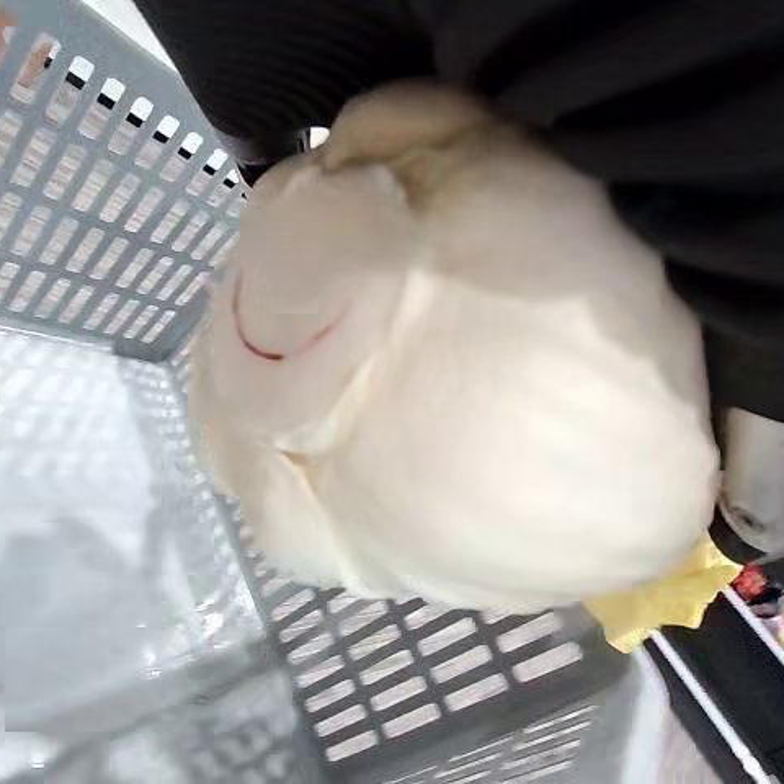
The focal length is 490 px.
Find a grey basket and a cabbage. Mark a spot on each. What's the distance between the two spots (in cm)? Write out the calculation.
Grey basket: pixel (48, 214), depth ≈ 23.7 cm
Cabbage: pixel (456, 423), depth ≈ 6.6 cm
Offset across the image ≈ 21.2 cm
Depth offset = 23.7 - 6.6 = 17.1 cm
Total distance = √(offset across the image² + depth offset²) = √(21.2² + 17.1²) = 27.2 cm
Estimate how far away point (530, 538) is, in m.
0.069
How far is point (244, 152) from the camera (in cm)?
8.3
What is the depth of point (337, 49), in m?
0.061
